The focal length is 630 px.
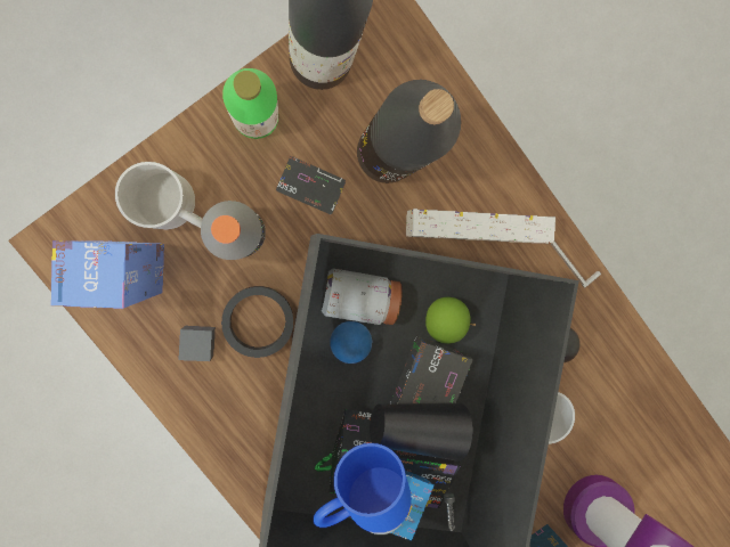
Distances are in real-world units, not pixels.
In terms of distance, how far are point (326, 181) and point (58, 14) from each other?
1.133m

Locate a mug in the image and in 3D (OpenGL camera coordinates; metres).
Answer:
[155,197], at (-0.286, 0.104, -0.861)

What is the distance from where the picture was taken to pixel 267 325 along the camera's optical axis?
892mm

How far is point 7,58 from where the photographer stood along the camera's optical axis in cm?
158.1

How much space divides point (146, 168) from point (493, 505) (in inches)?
24.70

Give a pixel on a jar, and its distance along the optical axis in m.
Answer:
(361,298), 0.836 m

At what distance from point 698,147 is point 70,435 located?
6.258ft

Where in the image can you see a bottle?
(251, 103)

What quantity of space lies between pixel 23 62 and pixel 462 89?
48.75 inches

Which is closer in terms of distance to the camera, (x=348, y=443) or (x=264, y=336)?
(x=348, y=443)

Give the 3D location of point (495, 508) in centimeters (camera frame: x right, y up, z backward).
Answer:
(17.1, -30.9, -82.5)

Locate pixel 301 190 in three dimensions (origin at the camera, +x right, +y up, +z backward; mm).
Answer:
(-89, 117, -887)

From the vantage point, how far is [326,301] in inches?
32.89

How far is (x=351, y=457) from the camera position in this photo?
2.280 ft

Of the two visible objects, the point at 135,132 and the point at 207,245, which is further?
the point at 135,132

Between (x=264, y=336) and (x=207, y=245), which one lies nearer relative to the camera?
(x=207, y=245)

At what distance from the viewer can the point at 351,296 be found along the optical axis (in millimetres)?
834

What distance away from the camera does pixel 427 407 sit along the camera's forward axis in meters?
0.755

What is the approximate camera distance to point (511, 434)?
0.815m

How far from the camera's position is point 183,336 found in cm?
83.8
